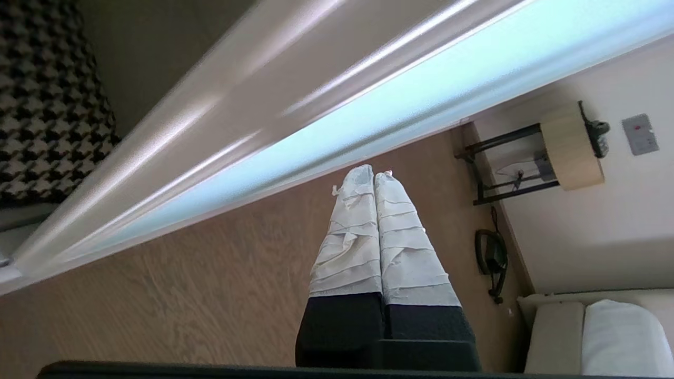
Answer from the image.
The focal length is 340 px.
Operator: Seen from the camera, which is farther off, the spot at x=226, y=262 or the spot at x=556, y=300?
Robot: Looks like the spot at x=556, y=300.
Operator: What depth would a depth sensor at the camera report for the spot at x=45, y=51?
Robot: Maybe 0.40 m.
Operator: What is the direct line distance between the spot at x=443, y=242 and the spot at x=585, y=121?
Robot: Looks like 0.87 m.
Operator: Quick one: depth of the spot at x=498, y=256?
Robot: Its depth is about 1.84 m.
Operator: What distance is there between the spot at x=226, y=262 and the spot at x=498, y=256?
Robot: I get 1.58 m.
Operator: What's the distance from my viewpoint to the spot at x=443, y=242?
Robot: Roughly 1.52 m from the viewpoint.
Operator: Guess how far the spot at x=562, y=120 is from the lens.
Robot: The spot at x=562, y=120 sits about 1.51 m away.
